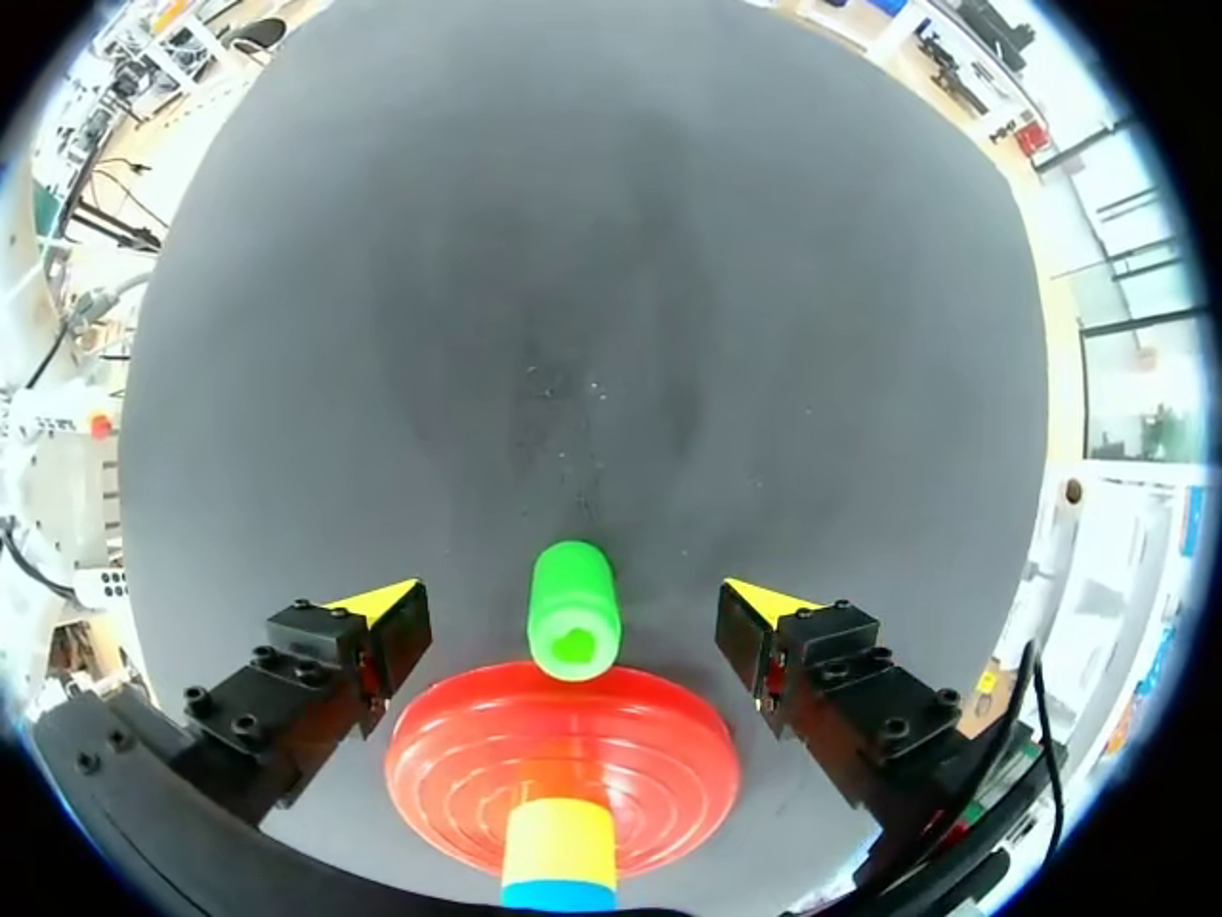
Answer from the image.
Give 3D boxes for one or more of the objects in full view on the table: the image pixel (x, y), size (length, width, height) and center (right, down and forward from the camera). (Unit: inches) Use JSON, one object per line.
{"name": "green plastic cylinder", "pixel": [573, 621], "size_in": [1.0, 0.9, 2.2], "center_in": [-0.4, 1.6, 4.5]}

